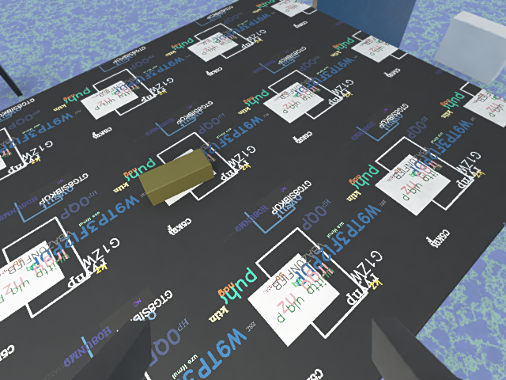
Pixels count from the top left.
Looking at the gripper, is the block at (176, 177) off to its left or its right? left
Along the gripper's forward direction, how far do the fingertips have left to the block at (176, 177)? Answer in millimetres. 278
